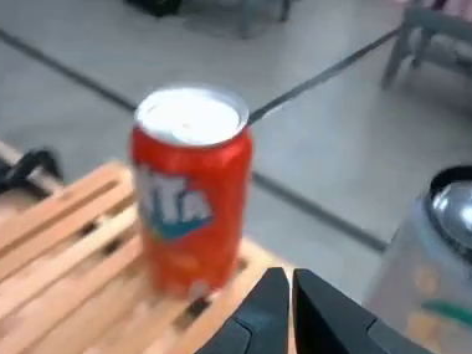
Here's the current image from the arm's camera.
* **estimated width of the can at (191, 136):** 2.2 inches
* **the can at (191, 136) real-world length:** 5.0 inches
